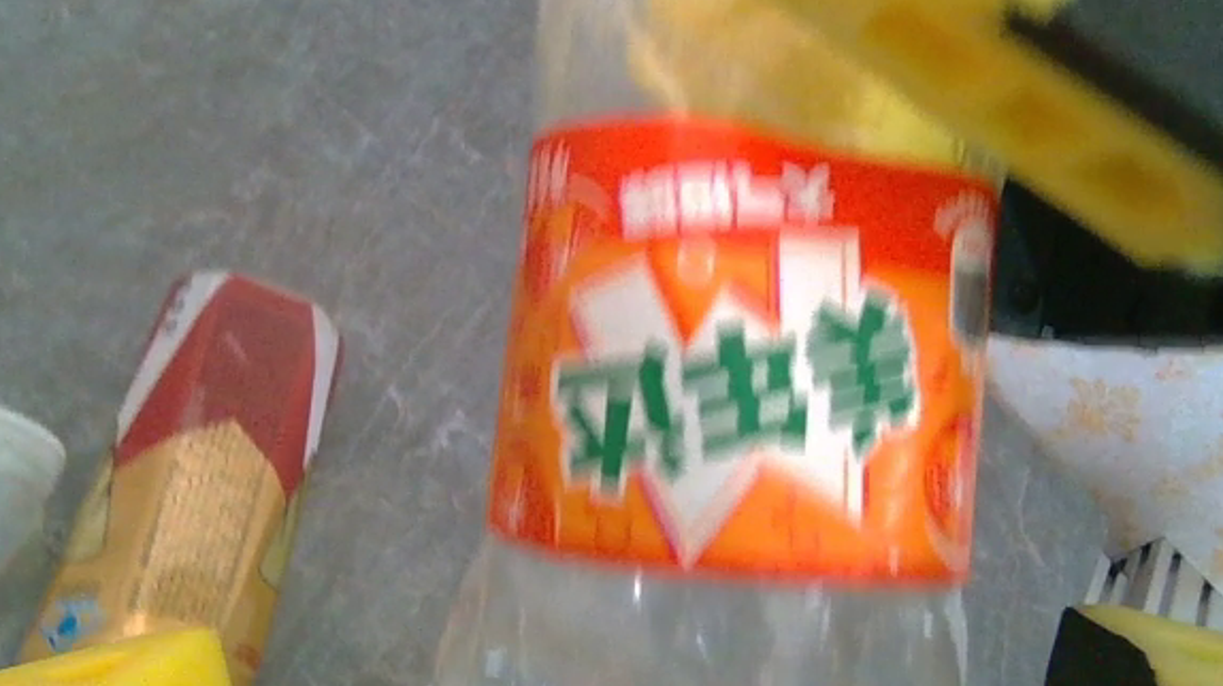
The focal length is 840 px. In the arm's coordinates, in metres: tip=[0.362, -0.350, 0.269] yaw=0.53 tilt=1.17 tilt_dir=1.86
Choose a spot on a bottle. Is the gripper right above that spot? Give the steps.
Bottle: pixel (729, 380)
Going straight down, the gripper lands at: (635, 648)
Offset right in the image ≈ -0.009 m (measured in the arm's xy plane; from this camera angle, the point appears right of the landing spot)
Offset up in the image ≈ 0.012 m
Image right, in the arm's axes = (cos(yaw), sin(yaw)) = (cos(0.53), sin(0.53)) = (0.863, 0.506)
Image up, in the arm's axes = (-sin(yaw), cos(yaw)) = (-0.506, 0.863)
Move = offset right * image right + offset up * image up = -0.009 * (0.863, 0.506) + 0.012 * (-0.506, 0.863) = (-0.014, 0.006) m
New position = tip + move = (0.362, -0.350) + (-0.014, 0.006) = (0.348, -0.344) m
Distance to move = sqrt((-0.014)^2 + 0.006^2) = 0.015 m
Lined up (within 0.02 m)? 0.015 < 0.02, so yes
